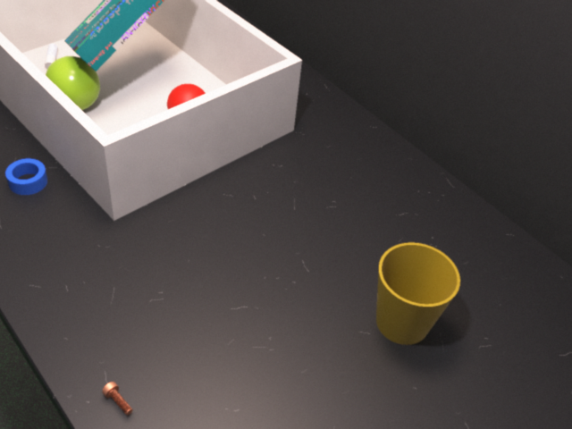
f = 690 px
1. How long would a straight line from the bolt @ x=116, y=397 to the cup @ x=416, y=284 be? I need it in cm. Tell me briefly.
I'd say 34.4 centimetres.
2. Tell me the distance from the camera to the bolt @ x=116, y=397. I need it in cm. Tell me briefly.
The camera is 67.5 centimetres from the bolt @ x=116, y=397.
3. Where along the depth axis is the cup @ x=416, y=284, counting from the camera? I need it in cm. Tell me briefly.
I'd say 77.7 centimetres.
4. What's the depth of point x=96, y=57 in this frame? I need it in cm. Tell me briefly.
Approximately 90.7 centimetres.
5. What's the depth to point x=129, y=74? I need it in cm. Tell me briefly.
The depth is 106.0 centimetres.
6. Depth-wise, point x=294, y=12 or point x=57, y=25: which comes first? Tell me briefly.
Point x=57, y=25 is closest.
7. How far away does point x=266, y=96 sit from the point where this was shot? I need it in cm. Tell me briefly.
Approximately 91.4 centimetres.
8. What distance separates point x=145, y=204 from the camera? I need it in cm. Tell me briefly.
Maybe 87.4 centimetres.
